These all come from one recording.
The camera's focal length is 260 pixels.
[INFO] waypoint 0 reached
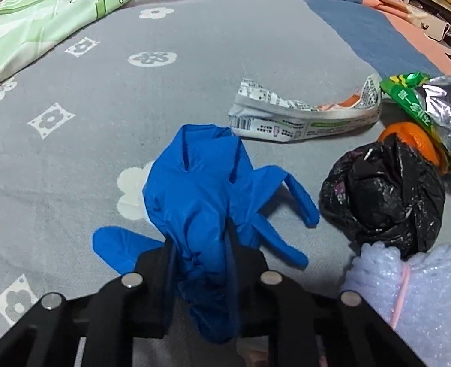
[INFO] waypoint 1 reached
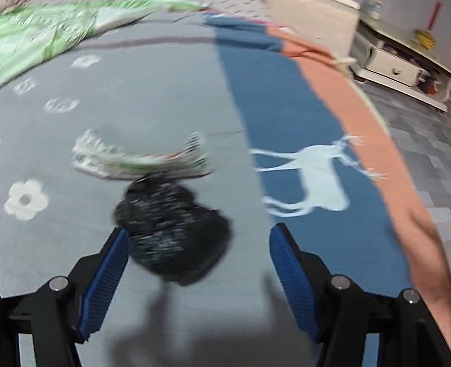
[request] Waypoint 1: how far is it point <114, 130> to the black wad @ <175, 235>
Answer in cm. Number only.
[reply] 15.9
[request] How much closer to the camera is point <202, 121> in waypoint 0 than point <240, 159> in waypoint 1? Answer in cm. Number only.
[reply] 7.8
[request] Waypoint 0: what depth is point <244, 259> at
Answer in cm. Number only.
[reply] 9.0
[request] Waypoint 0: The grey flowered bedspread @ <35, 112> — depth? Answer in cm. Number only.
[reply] 18.6
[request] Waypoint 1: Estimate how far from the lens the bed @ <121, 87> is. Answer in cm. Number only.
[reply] 31.7
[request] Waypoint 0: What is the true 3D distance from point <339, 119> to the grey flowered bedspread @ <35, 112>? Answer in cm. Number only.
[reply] 25.0
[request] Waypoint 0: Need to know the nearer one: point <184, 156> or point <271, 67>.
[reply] point <184, 156>
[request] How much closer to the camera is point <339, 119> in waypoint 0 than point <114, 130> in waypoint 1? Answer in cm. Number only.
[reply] 9.9
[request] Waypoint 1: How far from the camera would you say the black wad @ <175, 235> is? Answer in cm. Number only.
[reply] 16.7
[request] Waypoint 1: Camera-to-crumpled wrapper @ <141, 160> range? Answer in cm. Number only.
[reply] 21.7
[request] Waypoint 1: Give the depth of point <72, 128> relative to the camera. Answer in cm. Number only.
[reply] 25.6
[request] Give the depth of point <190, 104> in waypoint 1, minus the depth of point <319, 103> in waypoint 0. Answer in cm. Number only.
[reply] 10.9
